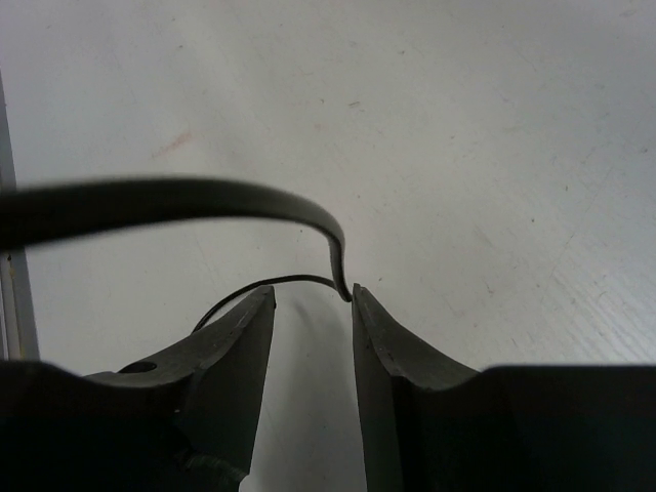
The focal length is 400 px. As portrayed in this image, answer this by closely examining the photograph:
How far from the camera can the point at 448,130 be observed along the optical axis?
20.2 cm

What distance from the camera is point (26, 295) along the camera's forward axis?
21.4 centimetres

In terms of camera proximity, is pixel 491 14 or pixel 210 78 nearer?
pixel 491 14

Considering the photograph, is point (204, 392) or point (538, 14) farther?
point (538, 14)

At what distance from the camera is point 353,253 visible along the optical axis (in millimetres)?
185

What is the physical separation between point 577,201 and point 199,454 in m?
0.18

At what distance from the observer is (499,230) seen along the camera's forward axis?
175 mm

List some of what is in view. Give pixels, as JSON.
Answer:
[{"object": "cable", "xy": [292, 279]}]

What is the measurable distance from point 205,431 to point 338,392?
0.10 m

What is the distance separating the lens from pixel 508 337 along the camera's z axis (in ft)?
0.51

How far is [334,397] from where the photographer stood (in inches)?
6.30

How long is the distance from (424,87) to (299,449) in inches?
7.42

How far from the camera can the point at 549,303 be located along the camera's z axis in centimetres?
15.8

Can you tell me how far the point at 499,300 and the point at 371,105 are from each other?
0.12m

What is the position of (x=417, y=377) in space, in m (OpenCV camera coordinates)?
(0.015, 0.021, 0.068)

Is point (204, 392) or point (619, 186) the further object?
point (619, 186)

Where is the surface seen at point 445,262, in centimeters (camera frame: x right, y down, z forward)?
(5.1, 0.5, 17.4)

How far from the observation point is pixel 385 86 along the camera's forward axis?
223mm
